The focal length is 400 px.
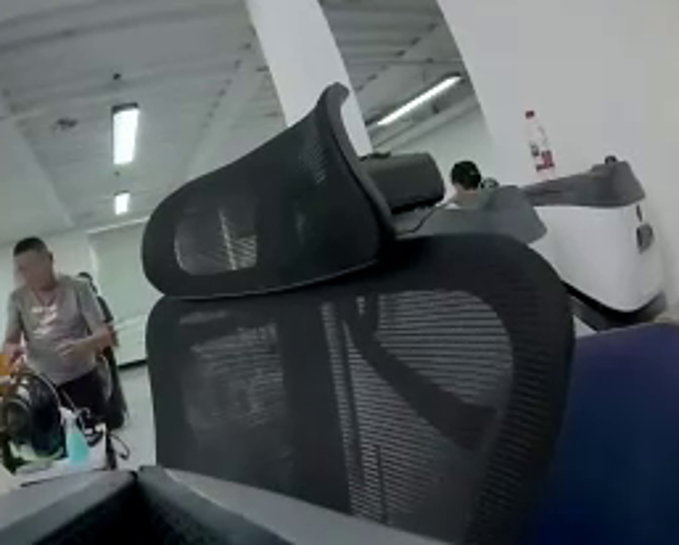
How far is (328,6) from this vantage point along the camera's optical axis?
258.5 cm

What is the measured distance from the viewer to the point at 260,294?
16.04 inches

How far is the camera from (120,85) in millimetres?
2507

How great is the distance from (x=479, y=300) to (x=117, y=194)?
5237 mm

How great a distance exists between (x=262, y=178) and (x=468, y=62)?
6.829 ft

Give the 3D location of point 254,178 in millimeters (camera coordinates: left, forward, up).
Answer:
(82, 406, 97)

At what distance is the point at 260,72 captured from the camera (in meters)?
2.95

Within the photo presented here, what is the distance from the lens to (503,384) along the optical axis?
0.26 m

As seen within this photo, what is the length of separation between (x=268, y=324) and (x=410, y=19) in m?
3.54

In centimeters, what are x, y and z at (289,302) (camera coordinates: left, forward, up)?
(4.5, 37.7, -2.8)

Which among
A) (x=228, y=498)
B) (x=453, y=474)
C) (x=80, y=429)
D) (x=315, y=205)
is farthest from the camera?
(x=80, y=429)

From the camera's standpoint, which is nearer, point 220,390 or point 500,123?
point 220,390

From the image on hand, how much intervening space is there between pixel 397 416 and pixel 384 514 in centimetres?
7.3

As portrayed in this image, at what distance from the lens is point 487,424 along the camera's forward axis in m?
0.26

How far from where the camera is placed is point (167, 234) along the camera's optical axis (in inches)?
18.73

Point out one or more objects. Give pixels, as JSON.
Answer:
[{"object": "blue chair", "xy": [645, 496]}]

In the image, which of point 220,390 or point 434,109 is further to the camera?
point 434,109

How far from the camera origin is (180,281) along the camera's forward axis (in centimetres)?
48.3
